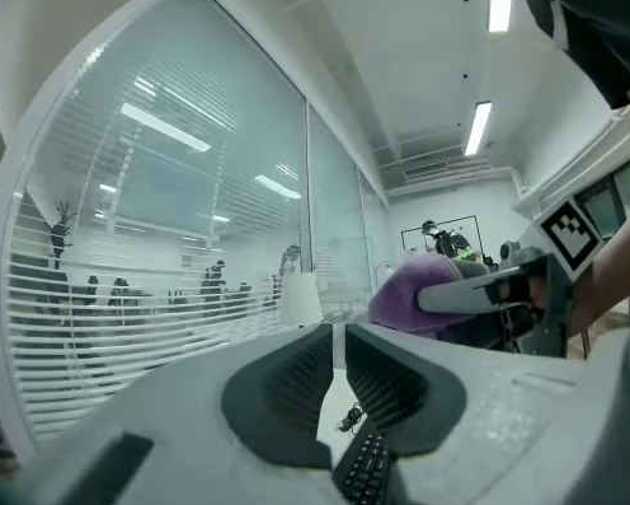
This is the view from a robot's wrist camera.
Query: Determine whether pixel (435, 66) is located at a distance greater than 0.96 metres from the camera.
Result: yes
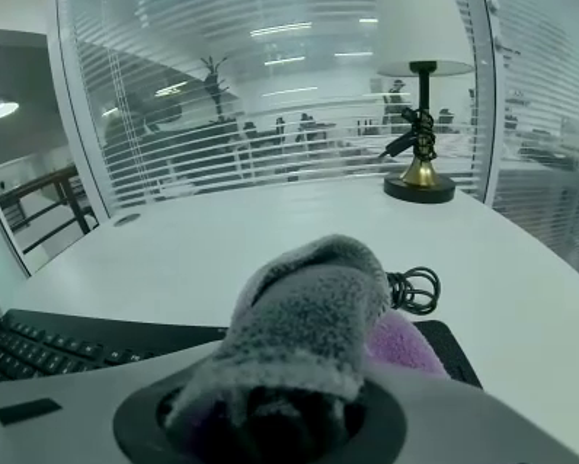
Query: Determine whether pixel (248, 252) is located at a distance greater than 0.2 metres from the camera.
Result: yes
